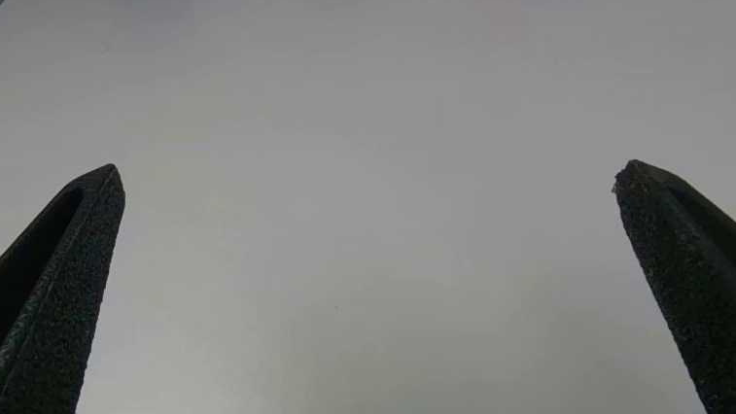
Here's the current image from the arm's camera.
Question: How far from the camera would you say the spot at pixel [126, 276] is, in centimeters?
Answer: 28.6

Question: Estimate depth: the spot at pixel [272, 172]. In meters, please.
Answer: 0.334

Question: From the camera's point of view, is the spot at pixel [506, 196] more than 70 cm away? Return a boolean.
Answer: False

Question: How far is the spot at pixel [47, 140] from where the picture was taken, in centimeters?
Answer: 36.4

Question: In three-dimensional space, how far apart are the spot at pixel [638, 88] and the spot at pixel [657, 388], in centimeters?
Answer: 19.7

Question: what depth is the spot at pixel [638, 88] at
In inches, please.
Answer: 14.7

